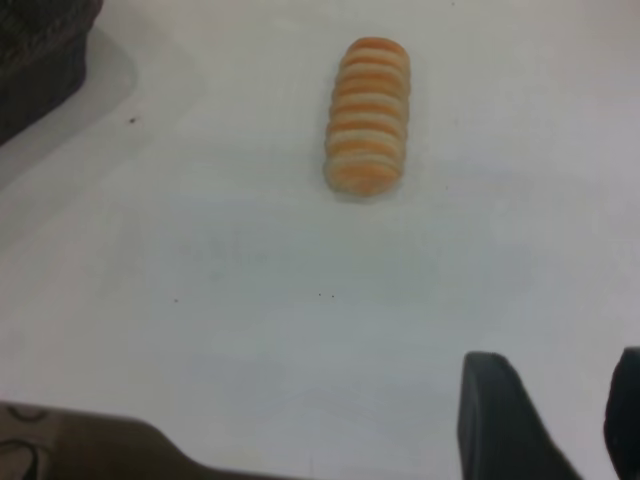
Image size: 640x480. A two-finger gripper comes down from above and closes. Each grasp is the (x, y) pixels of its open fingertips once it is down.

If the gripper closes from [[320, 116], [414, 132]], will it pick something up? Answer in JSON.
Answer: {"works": true}

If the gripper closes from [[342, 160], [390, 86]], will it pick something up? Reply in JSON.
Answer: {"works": false, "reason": "too_narrow"}

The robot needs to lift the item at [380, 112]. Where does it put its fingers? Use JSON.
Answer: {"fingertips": [[316, 118], [419, 129]]}

